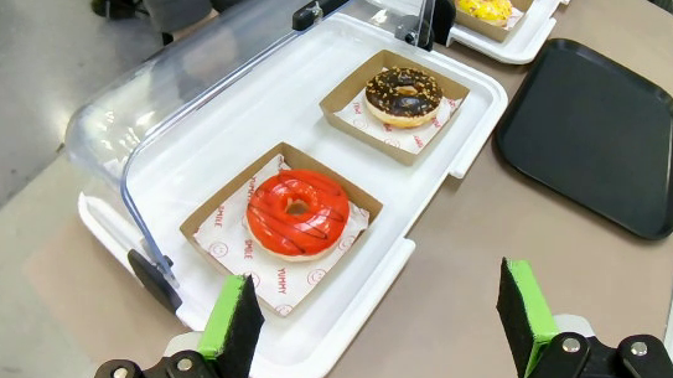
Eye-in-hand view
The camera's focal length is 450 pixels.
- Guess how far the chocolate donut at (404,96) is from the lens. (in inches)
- The camera is separated from the chocolate donut at (404,96) by 21.0 in.
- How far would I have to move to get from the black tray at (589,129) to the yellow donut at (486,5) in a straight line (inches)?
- The black tray at (589,129) and the yellow donut at (486,5) are 10.5 in apart.
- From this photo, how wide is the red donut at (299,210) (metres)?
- In reality, the red donut at (299,210) is 0.090 m wide.
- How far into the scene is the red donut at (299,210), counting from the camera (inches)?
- From the viewpoint of this photo, the red donut at (299,210) is 16.3 in away.
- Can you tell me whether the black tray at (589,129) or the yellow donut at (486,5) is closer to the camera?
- Of the black tray at (589,129) and the yellow donut at (486,5), the lower depth value goes to the black tray.
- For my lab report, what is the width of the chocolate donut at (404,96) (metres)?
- To grasp the chocolate donut at (404,96), the gripper must open about 0.093 m.
